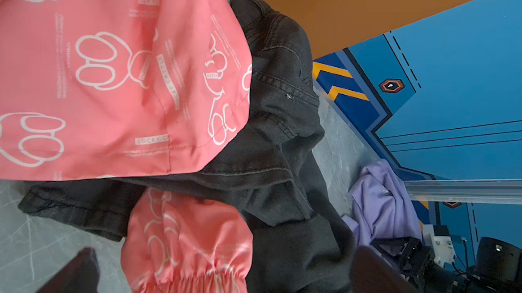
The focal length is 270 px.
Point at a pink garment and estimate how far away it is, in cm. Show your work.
Pixel: (187, 252)
Endpoints: (122, 266), (250, 266)
Apparent size = 250 - 122 = 128 px
Real size ≈ 9.3 cm
Depth = focal length * real size / apparent size = 270 * 9.3 / 128 = 19.6 cm
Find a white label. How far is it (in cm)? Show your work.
Pixel: (152, 139)
Endpoints: (135, 142), (168, 137)
Apparent size = sqrt((168 - 135)^2 + (142 - 137)^2) = 33 px
Real size ≈ 2.6 cm
Depth = focal length * real size / apparent size = 270 * 2.6 / 33 = 21.3 cm
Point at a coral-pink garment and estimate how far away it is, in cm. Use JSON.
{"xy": [79, 70], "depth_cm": 18.8}
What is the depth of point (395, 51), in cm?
50.4
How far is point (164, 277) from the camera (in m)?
0.18
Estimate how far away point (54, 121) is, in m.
0.18
